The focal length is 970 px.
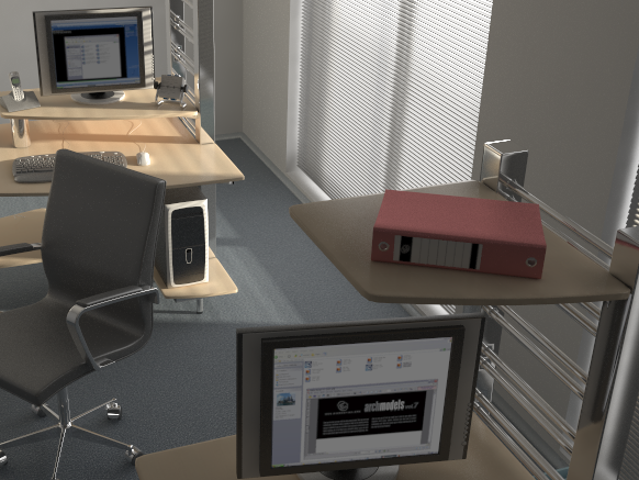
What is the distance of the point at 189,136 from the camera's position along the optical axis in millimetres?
4516

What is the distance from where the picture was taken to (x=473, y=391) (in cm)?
212

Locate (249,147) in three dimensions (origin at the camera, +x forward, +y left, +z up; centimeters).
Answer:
(641, 46, 61)

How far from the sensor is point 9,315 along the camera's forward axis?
3.43 m

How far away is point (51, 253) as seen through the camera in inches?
138

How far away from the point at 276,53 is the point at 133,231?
274cm

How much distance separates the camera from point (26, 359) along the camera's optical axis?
316 cm

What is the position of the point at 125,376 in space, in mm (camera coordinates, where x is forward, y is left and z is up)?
(4040, 812, -570)

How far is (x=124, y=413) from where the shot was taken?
3.81m

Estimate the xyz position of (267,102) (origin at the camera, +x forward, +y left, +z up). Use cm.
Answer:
(606, 33, 85)

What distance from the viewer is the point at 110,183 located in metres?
3.35

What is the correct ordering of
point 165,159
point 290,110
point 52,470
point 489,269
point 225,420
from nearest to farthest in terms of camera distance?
point 489,269
point 52,470
point 225,420
point 165,159
point 290,110

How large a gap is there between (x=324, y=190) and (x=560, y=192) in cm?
230

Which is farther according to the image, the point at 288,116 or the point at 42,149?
the point at 288,116

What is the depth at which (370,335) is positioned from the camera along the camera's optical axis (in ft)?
6.51

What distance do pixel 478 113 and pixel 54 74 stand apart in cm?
186

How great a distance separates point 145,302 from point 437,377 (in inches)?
61.0

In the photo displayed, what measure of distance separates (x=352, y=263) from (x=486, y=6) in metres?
2.21

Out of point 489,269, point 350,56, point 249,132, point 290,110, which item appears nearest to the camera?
point 489,269

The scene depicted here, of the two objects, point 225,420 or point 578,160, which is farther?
point 225,420

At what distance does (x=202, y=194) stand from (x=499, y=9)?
5.04 ft

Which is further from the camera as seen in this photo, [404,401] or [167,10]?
[167,10]

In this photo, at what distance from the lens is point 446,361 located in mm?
2055
